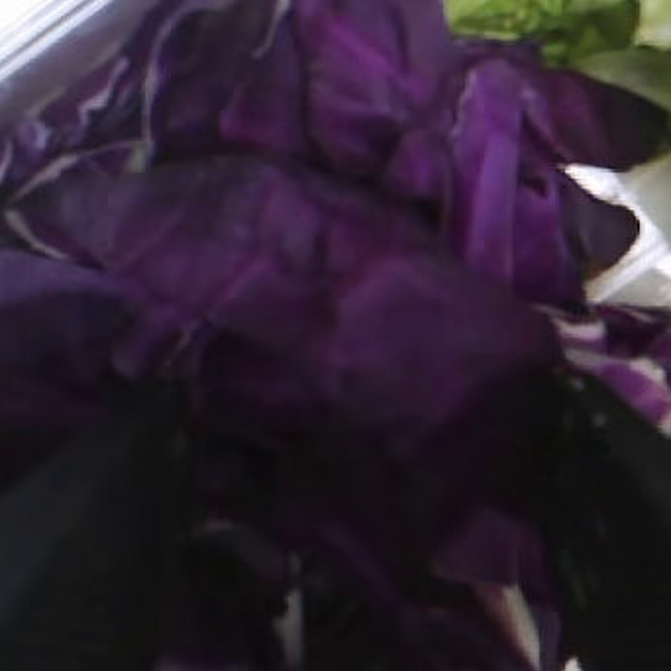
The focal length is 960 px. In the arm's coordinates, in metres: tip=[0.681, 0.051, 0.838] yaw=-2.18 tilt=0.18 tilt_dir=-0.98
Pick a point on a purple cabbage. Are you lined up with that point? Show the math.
Purple cabbage: at (301, 289)
Where the gripper would land: (366, 428)
Error right in the image ≈ -0.008 m
Error up in the image ≈ 0.018 m
Image right, in the arm's axes = (cos(yaw), sin(yaw)) = (cos(-2.18), sin(-2.18)) = (-0.572, -0.820)
Image up, in the arm's axes = (-sin(yaw), cos(yaw)) = (0.820, -0.572)
Move = error right × image right + error up × image up = -0.008 × (-0.572, -0.820) + 0.018 × (0.820, -0.572) = (0.019, -0.004) m
Target = tip + move = (0.681, 0.051) + (0.019, -0.004) = (0.700, 0.047) m
Distance to move = √(0.019² + (-0.004)²) = 0.019 m
Lined up (within 0.02 m)? 0.019 < 0.02, so yes
